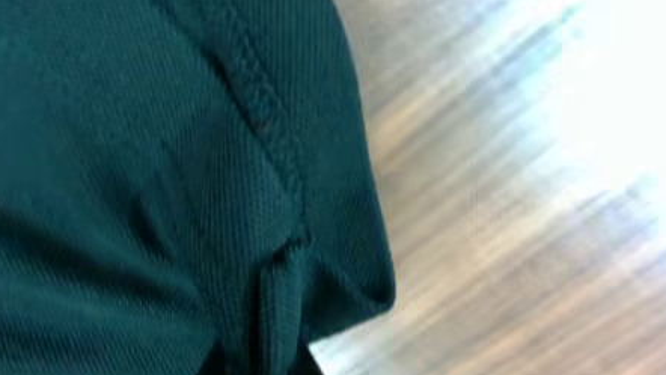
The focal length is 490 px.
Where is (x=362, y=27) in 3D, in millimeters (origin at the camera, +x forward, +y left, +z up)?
(80, -5, 26)

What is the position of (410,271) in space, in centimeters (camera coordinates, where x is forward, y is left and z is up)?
(9.6, -1.4, -1.6)

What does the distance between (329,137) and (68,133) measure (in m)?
0.045

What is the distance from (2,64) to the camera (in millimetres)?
76

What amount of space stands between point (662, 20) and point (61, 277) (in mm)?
114

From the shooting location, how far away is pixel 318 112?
0.081 metres

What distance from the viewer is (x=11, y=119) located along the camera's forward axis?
7.8 centimetres

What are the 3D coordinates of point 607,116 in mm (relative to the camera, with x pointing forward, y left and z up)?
(91, -47, 12)

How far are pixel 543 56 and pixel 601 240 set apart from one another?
1.48 inches

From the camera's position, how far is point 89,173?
0.082 metres

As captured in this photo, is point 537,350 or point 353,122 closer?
point 353,122

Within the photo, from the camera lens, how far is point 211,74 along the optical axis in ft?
0.261

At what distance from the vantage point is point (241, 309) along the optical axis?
0.087 metres

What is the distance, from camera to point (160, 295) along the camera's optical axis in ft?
0.292

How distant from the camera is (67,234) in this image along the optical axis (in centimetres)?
8.5

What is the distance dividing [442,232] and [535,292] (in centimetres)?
2.3

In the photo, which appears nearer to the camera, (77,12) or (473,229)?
(77,12)

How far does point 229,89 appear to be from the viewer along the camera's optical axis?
0.262 ft

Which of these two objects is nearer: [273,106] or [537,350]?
[273,106]

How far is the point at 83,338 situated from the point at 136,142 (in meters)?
0.041

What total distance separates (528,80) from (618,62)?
0.60 inches
